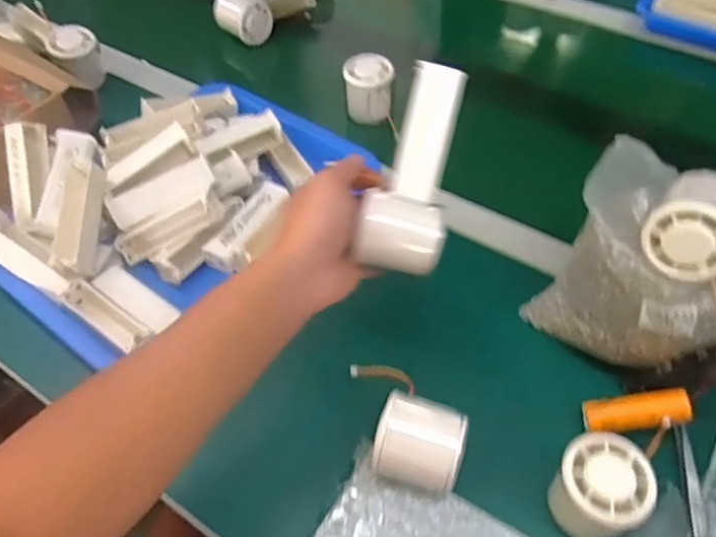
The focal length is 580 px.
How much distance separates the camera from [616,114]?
1.204m

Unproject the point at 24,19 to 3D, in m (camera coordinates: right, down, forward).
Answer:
(-0.437, -0.326, 0.775)

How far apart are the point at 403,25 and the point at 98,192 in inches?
27.94

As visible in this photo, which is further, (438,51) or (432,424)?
(438,51)

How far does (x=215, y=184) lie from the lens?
1.893 feet

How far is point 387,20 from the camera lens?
1.083 m

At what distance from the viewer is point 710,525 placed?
0.405 meters

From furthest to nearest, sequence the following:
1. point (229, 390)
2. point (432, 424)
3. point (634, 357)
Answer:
point (634, 357), point (432, 424), point (229, 390)

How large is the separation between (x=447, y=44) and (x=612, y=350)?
2.374ft

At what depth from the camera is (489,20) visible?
3.288ft

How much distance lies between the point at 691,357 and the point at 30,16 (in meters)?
0.852

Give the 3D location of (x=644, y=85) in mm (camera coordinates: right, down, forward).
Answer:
(557, -355, 1143)

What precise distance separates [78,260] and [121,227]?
0.056m

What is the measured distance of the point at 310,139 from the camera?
67.7cm

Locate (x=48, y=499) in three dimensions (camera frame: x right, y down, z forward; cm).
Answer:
(-16.1, 12.1, 30.0)

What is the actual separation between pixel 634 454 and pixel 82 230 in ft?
1.587

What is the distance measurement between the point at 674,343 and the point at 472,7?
74.0 cm

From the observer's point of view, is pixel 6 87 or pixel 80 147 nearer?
pixel 80 147

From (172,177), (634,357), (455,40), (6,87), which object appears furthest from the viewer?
(455,40)

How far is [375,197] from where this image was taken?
41.4 cm

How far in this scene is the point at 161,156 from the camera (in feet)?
1.877

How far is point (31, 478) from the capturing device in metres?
0.300

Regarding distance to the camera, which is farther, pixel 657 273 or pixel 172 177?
pixel 172 177
